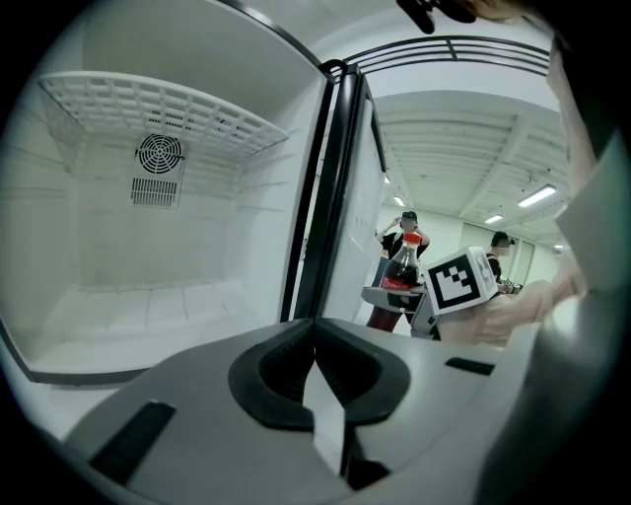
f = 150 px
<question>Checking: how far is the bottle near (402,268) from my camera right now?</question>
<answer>22.8 centimeters</answer>
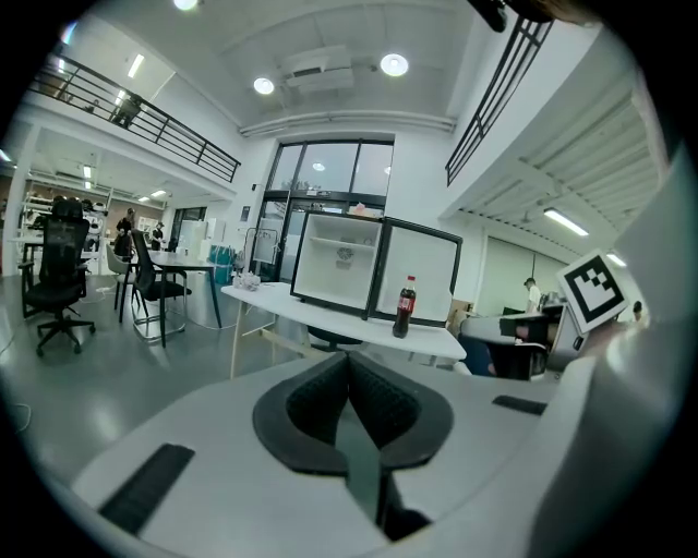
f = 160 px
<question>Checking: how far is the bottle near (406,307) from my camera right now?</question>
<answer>60.0 centimeters</answer>
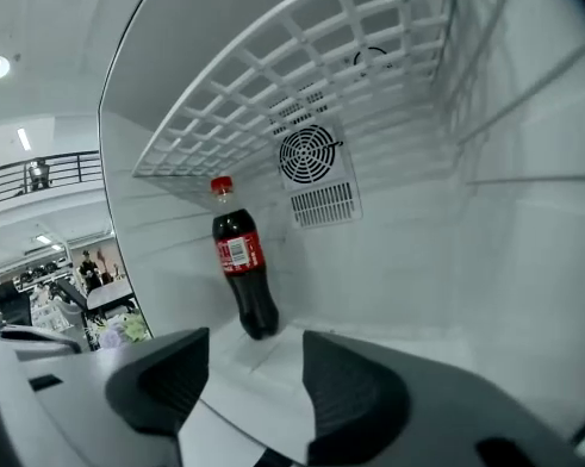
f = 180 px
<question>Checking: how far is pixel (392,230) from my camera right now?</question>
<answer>22.0 centimeters</answer>
